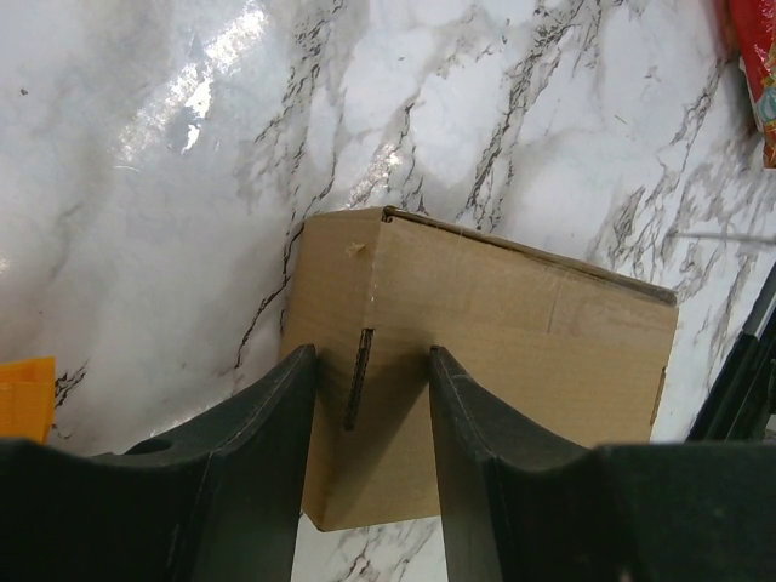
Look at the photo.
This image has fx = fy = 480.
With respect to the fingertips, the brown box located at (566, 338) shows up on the right side of the frame.
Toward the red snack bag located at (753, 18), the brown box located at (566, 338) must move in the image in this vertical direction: up.
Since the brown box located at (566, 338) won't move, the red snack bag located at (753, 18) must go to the left in the image to meet it.
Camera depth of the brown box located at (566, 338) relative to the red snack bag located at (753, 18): closer.
